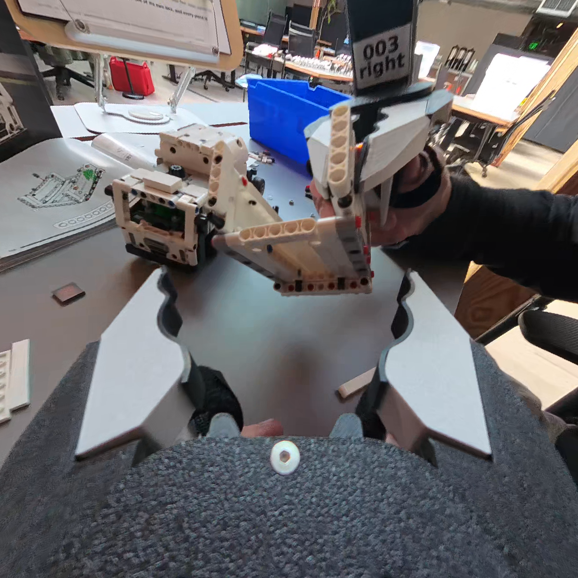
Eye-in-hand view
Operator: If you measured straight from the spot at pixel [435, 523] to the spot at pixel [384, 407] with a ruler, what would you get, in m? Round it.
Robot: About 0.03 metres apart.
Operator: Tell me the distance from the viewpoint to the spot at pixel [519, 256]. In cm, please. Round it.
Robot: I'd estimate 29 centimetres.
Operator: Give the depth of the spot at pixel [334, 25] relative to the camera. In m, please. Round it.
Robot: Estimated at 4.81 metres.
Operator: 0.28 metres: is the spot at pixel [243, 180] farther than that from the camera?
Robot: No
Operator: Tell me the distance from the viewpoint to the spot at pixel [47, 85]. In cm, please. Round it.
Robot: It's about 259 centimetres away.
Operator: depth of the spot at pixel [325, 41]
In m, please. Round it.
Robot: It's roughly 4.82 metres from the lens.
